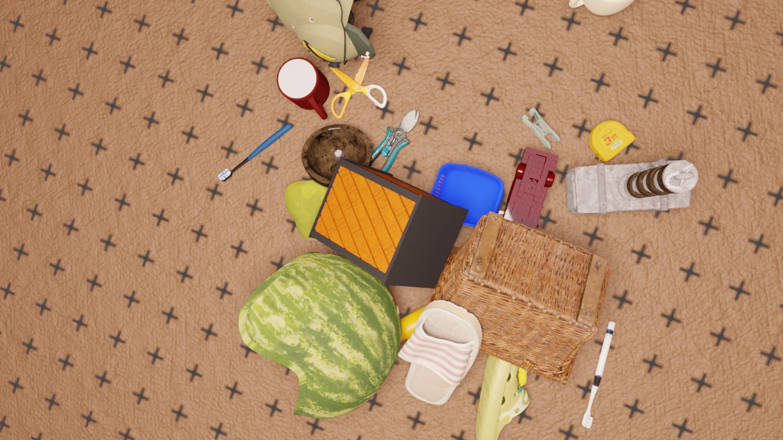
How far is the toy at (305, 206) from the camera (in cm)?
100.0
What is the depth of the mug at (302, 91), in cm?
98.2
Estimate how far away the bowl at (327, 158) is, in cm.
98.3
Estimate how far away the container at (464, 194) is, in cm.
95.1
